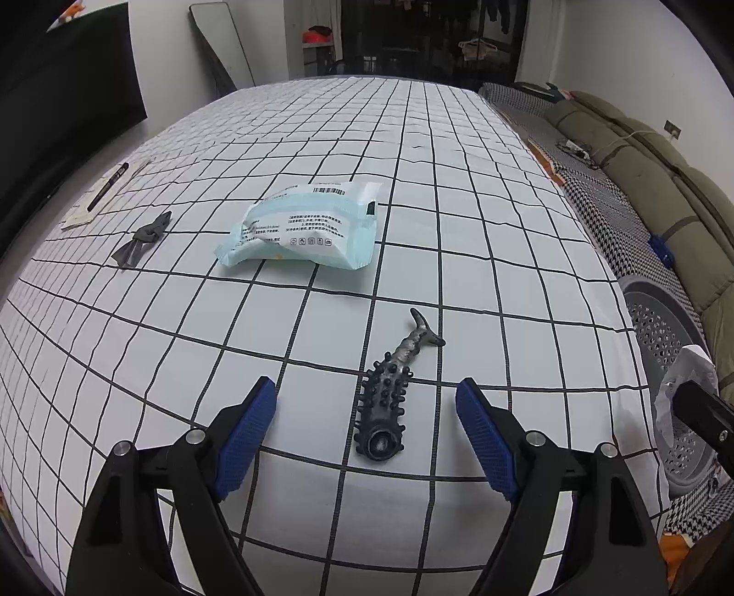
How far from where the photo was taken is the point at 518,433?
0.07m

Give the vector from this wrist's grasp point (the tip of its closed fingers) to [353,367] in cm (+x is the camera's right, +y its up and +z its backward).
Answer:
(-0.6, 0.5, -0.7)

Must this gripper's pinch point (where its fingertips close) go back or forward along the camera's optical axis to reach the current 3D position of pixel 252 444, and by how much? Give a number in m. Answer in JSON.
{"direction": "back", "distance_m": 0.045}

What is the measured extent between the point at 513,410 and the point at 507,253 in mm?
117

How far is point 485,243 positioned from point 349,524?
19.7cm

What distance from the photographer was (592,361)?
0.444 feet

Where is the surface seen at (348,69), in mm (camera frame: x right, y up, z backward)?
(-231, 2883, -2511)

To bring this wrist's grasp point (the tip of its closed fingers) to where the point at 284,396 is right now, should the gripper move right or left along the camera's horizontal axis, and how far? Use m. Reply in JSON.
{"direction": "left", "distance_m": 0.040}

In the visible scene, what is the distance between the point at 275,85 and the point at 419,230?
0.89 metres

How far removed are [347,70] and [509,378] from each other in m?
3.74

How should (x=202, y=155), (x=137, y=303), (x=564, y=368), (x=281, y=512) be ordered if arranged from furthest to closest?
(x=202, y=155)
(x=137, y=303)
(x=564, y=368)
(x=281, y=512)

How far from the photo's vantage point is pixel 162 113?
1.05 metres

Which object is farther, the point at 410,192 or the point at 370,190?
the point at 410,192

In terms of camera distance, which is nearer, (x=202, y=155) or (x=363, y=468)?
(x=363, y=468)

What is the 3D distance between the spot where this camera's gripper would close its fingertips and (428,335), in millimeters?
39

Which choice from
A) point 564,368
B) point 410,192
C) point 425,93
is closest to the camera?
point 564,368

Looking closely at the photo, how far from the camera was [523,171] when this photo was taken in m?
0.28

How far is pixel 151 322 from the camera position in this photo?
149 millimetres

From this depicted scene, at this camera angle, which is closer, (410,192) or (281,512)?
(281,512)

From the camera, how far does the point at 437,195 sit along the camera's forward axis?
0.752 feet

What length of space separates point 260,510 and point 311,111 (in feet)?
1.78

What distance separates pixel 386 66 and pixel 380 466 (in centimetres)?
385.7

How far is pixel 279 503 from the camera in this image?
96 mm

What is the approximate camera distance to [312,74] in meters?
2.07

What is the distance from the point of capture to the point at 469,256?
0.18 m

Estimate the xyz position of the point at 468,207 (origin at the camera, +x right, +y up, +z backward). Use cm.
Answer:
(8.7, 8.6, -22.1)

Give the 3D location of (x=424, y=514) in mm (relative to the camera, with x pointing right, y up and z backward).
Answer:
(24, -89, -95)
